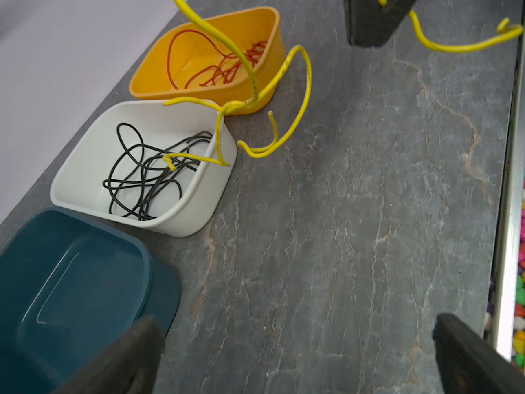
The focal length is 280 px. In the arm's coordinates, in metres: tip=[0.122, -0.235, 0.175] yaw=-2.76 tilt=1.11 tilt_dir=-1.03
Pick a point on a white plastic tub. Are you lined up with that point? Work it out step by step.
White plastic tub: pixel (165, 125)
Spot straight below the gripper: (352, 365)
Error right in the picture ≈ -0.236 m
Error up in the picture ≈ 0.294 m
Picture right, in the arm's axes = (cos(yaw), sin(yaw)) = (cos(-2.76), sin(-2.76)) = (-0.928, -0.372)
Picture up, in the arm's axes = (-sin(yaw), cos(yaw)) = (0.372, -0.928)
Move = error right × picture right + error up × picture up = -0.236 × (-0.928, -0.372) + 0.294 × (0.372, -0.928) = (0.328, -0.185) m
Target = tip + move = (0.122, -0.235) + (0.328, -0.185) = (0.450, -0.420) m
Distance to move = √(0.328² + (-0.185)²) = 0.377 m
Lined up (within 0.02 m)? 0.377 ≥ 0.02, so no
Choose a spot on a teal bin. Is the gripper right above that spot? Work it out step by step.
Teal bin: pixel (75, 277)
Spot straight below the gripper: (352, 365)
Error right in the picture ≈ -0.346 m
Error up in the picture ≈ 0.101 m
Picture right, in the arm's axes = (cos(yaw), sin(yaw)) = (cos(-2.76), sin(-2.76)) = (-0.928, -0.372)
Picture up, in the arm's axes = (-sin(yaw), cos(yaw)) = (0.372, -0.928)
Move = error right × picture right + error up × picture up = -0.346 × (-0.928, -0.372) + 0.101 × (0.372, -0.928) = (0.359, 0.035) m
Target = tip + move = (0.122, -0.235) + (0.359, 0.035) = (0.481, -0.200) m
Distance to move = √(0.359² + 0.035²) = 0.361 m
Lined up (within 0.02 m)? 0.361 ≥ 0.02, so no
